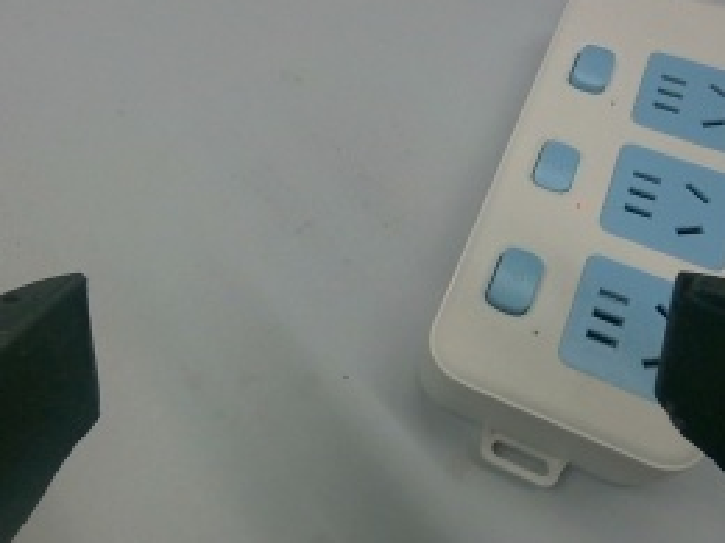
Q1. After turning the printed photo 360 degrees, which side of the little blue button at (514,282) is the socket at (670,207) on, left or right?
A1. right

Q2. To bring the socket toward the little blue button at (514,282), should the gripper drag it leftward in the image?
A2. yes

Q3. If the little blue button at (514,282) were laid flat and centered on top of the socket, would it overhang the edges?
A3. no

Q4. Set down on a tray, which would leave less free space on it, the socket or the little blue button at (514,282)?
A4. the socket

